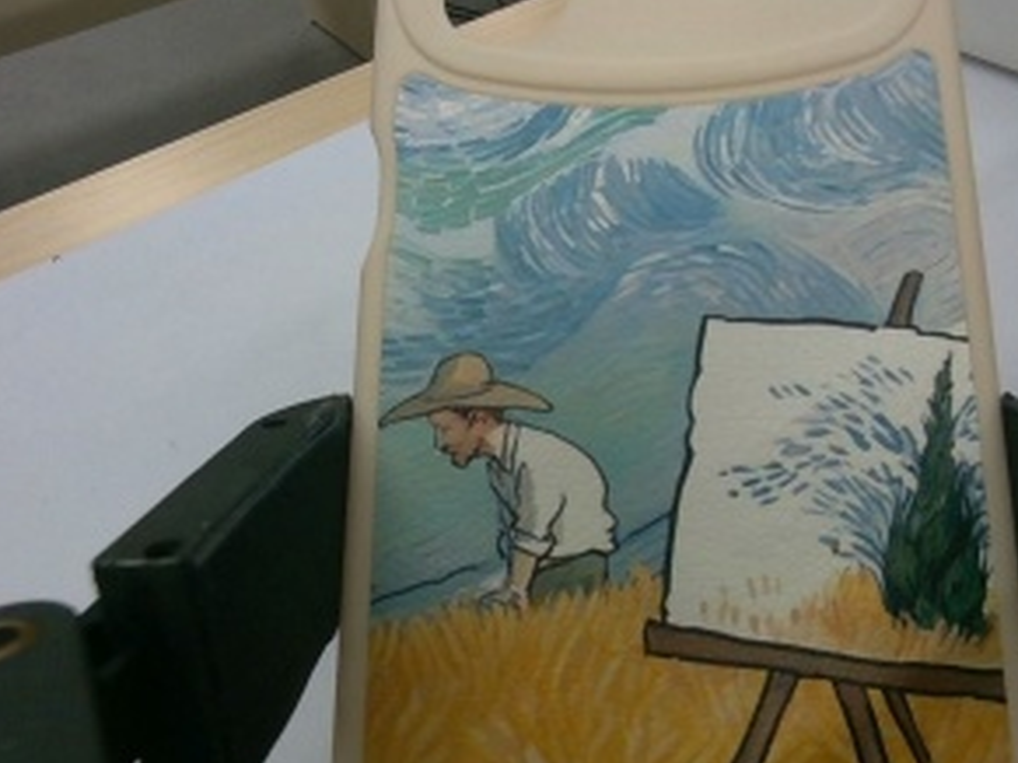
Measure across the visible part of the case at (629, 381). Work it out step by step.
Physical size ≈ 7.2 cm
Edge pixels: (358, 381), (995, 381)
Size in pixels = 995 − 358 = 637 px
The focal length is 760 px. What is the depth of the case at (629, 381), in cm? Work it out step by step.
Distance = focal length × physical size ÷ size in pixels = 760 × 7.2 ÷ 637 = 8.6 cm
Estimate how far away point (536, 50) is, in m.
0.092
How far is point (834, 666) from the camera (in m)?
0.078
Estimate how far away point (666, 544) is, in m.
0.080
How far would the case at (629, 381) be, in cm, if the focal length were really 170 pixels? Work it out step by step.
Distance = focal length × physical size ÷ size in pixels = 170 × 7.2 ÷ 637 = 1.9 cm
